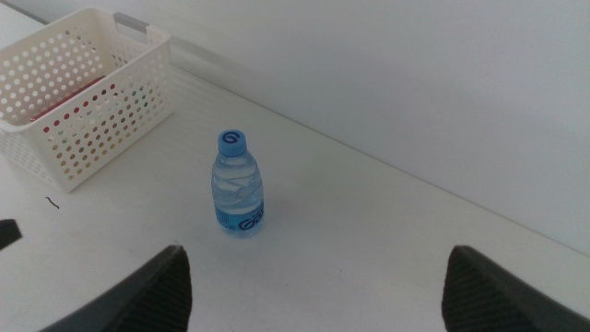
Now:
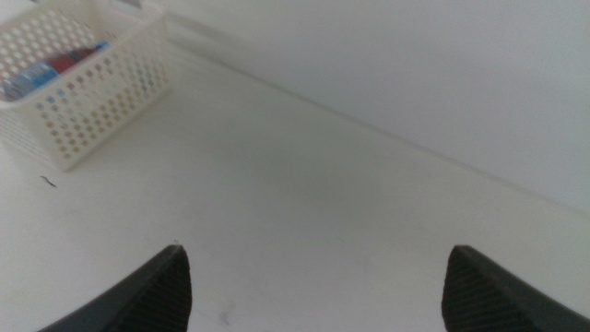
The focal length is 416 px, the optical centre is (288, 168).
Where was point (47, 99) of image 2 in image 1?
[53, 122]
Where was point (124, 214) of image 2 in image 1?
[125, 236]
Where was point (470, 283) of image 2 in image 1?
on the gripper
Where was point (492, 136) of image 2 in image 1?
[488, 164]
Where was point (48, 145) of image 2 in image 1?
[52, 167]
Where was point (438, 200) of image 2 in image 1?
[435, 225]
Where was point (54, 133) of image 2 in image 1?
[59, 155]
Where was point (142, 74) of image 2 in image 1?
[146, 97]
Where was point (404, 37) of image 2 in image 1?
[401, 67]
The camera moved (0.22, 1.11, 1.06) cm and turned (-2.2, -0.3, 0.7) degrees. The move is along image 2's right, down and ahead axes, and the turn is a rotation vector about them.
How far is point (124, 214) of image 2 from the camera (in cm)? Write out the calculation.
In image 1: (125, 236)
Lens distortion: small
Corrected for the turn = (125, 236) rotated by (2.2, 0.3, -0.7) degrees = (129, 222)
Disparity in y = 222 - 214 = 8 px, too small to triangulate
Estimated depth ~ 54.7 cm
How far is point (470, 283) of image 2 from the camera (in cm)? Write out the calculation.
In image 1: it moves with the camera, so can't triangulate
Estimated depth ~ 10.2 cm
